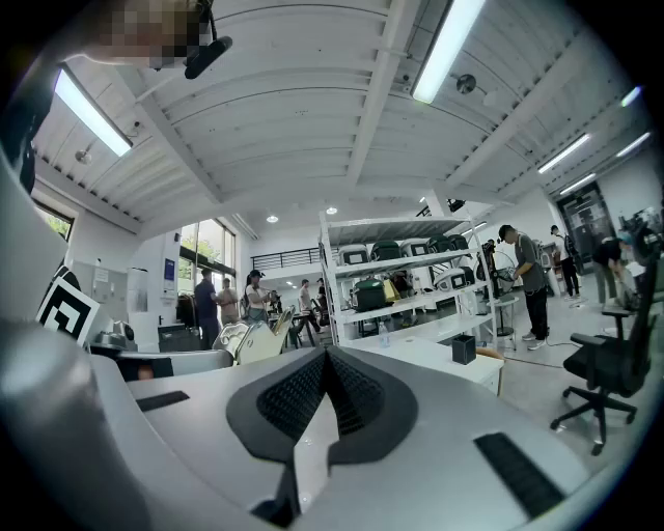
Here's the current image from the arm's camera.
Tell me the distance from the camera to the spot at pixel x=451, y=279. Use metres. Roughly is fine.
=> approximately 1.5 metres
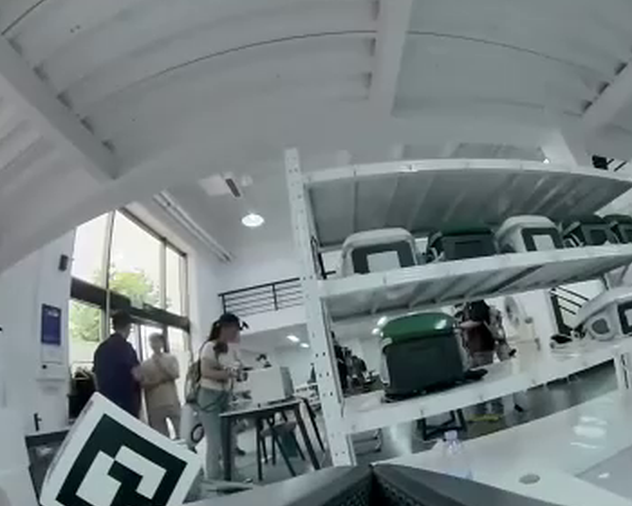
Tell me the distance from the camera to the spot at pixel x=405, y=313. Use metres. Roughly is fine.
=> approximately 1.4 metres
